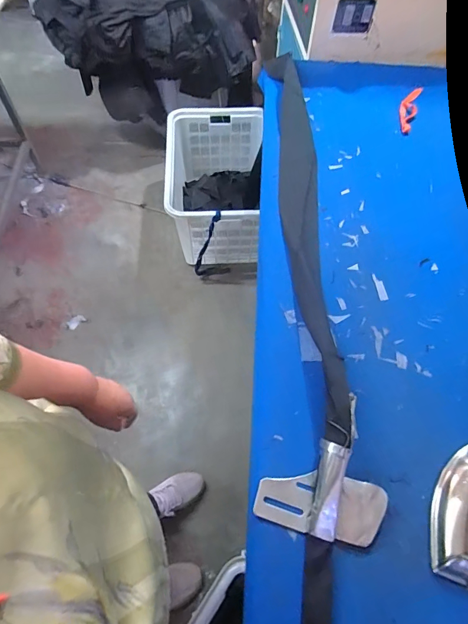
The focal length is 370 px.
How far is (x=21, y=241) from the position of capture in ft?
5.758

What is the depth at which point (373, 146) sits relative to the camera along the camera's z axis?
919mm

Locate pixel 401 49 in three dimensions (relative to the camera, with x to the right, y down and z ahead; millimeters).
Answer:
(515, -807, 1148)

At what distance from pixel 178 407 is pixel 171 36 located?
60.23 inches

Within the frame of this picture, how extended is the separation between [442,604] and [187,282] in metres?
1.387

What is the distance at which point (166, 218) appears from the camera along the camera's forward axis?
1788 mm

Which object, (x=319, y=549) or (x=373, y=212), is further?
(x=373, y=212)

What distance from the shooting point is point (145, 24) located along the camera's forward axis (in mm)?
1519

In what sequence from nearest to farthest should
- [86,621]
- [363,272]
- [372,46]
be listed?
[86,621] → [363,272] → [372,46]

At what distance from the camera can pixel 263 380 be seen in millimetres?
617

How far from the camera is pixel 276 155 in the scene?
2.985ft

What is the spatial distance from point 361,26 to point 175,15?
0.870 meters

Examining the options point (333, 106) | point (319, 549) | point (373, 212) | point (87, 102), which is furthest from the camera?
point (87, 102)

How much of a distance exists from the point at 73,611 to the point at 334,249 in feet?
2.247

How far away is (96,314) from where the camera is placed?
1.604m

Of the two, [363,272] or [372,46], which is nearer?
[363,272]

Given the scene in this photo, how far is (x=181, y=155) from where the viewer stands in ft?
6.099

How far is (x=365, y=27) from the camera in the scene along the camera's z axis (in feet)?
3.511

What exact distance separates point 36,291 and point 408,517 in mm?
1562

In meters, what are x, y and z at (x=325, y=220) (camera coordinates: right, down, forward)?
(0.193, -0.192, 0.788)

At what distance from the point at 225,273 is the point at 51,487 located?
58.78 inches

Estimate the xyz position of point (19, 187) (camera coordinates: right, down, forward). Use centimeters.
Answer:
(-110.8, -64.0, 192.8)

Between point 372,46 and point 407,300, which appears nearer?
point 407,300
